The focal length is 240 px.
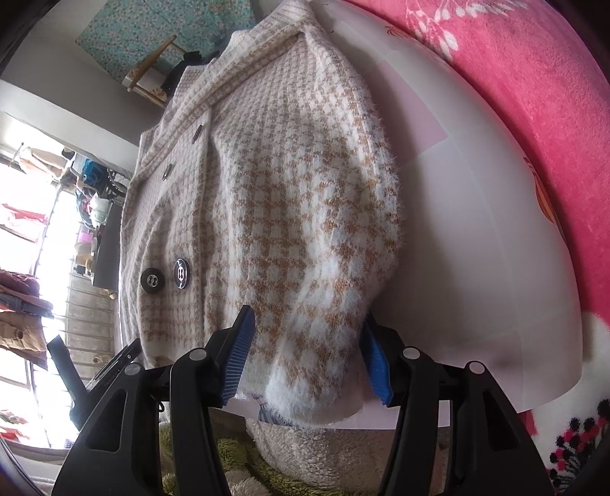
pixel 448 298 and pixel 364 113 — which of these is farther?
pixel 364 113

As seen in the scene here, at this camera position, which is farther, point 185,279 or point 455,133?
point 185,279

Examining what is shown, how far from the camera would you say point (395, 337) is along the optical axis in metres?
0.083

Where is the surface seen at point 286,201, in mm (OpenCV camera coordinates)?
(-10, -32, 147)

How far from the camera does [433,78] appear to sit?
0.106m

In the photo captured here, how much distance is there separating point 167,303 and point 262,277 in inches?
5.38

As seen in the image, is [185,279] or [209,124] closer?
[185,279]

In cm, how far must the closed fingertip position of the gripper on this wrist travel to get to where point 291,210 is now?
6.5

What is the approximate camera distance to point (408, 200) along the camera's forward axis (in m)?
0.105

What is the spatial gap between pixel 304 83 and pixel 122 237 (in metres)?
0.393

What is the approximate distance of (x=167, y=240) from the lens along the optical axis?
0.217m

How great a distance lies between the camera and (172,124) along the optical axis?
0.968 feet

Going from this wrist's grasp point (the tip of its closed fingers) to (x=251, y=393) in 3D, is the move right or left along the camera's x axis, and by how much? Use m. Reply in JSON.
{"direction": "left", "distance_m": 0.036}

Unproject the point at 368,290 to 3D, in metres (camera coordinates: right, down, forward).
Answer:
(0.029, 0.017, 0.099)

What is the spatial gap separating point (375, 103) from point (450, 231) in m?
0.096

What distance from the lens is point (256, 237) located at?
14.3 cm

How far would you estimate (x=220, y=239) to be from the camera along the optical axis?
0.597ft

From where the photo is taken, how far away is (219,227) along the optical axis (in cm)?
18.4

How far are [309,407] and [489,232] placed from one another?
0.111 m

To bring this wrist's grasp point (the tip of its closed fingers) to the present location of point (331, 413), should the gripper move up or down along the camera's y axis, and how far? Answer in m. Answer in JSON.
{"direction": "down", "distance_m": 0.037}

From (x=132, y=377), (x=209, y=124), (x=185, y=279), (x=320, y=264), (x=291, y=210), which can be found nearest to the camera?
(x=132, y=377)

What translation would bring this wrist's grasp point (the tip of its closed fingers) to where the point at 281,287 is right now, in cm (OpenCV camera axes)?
(-1.3, -1.6, 0.3)

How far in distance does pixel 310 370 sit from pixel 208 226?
0.489ft

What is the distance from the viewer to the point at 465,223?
8.8 cm

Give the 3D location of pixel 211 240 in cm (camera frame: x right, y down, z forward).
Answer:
(-7.7, -1.0, 18.7)

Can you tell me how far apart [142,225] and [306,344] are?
13.72 inches

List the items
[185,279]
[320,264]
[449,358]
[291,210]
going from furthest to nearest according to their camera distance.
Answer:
[185,279]
[291,210]
[320,264]
[449,358]
